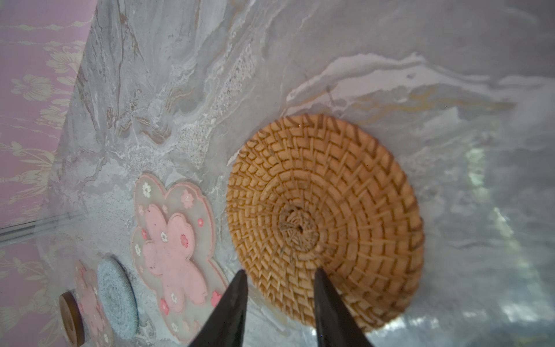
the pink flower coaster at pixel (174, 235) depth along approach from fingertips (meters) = 0.070
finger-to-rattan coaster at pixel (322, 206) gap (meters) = 0.040
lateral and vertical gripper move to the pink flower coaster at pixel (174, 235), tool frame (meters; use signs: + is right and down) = -0.092, 0.040
